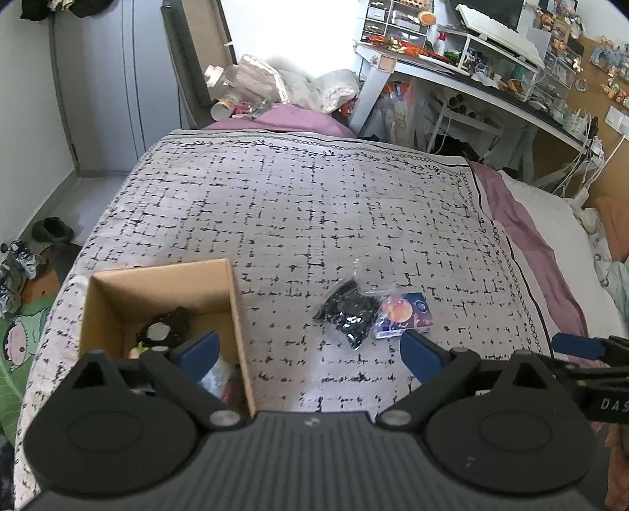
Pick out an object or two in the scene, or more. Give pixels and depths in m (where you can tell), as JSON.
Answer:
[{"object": "patterned bedspread", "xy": [314, 204], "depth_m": 0.470}, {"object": "pink sheet", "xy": [522, 236], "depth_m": 0.494}, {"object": "cluttered desk", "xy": [491, 79]}, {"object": "cardboard box", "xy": [232, 299]}]

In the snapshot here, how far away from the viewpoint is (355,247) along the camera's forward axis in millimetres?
408

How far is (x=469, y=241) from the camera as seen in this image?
18.01 inches

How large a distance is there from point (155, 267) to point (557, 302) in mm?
602

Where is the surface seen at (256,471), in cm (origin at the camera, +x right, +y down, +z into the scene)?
(-1.0, 3.8, 4.3)

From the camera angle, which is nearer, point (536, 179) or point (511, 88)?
point (511, 88)

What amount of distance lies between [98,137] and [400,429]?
158.5cm

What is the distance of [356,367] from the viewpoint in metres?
0.294

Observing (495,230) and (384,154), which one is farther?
(384,154)

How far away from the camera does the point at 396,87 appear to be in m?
0.844

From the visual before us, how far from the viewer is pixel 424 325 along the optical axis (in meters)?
0.312

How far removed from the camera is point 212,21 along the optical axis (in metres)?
0.696

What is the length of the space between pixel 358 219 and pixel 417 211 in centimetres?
11.6

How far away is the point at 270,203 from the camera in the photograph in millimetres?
465

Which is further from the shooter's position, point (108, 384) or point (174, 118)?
point (174, 118)

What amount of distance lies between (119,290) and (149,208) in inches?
8.52

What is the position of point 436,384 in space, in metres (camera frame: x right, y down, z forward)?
(0.035, 0.034, 0.072)

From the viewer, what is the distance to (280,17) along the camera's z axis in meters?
0.748
